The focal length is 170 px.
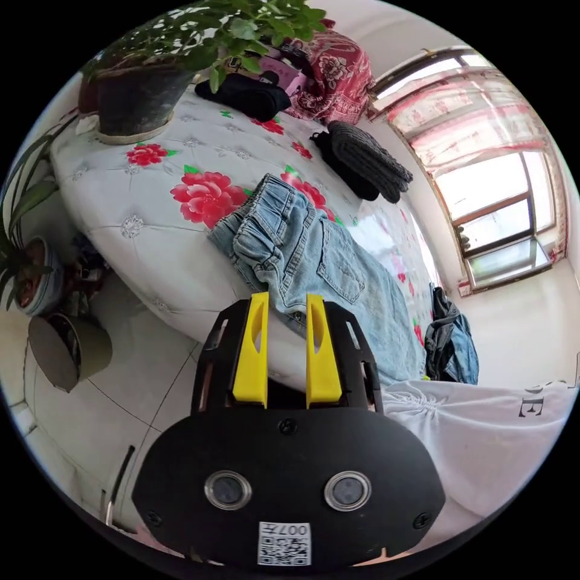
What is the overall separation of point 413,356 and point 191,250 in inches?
27.58

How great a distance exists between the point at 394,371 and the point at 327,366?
45.8 cm

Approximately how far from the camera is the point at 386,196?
1.783 feet

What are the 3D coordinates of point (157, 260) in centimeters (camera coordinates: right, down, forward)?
(-16.8, -4.3, 17.1)

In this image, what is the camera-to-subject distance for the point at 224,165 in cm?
26.1

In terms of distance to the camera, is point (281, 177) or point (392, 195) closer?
point (281, 177)

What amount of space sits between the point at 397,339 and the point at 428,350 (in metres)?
0.519

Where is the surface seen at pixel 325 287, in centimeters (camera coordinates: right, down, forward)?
(5.7, -1.3, 28.0)

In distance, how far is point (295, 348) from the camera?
255 millimetres

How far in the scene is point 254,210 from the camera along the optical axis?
20.8cm

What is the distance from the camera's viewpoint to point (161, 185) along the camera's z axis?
18.2cm

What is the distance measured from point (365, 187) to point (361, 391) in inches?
27.79

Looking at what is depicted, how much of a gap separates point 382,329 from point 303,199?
35.3 centimetres

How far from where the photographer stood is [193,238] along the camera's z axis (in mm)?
202

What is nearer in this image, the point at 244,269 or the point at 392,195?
the point at 244,269

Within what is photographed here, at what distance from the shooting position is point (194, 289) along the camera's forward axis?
195 millimetres

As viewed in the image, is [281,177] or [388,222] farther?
[388,222]

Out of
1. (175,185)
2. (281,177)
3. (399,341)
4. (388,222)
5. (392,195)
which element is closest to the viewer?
(175,185)

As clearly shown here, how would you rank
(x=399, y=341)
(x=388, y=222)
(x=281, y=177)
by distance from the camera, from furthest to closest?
(x=388, y=222) > (x=399, y=341) > (x=281, y=177)

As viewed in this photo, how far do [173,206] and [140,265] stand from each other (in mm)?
98

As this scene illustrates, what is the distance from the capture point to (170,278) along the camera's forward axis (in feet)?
0.591

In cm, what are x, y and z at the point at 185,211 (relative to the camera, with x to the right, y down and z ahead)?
(-15.4, -12.1, 20.0)

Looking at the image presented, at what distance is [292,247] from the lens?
23.0 centimetres
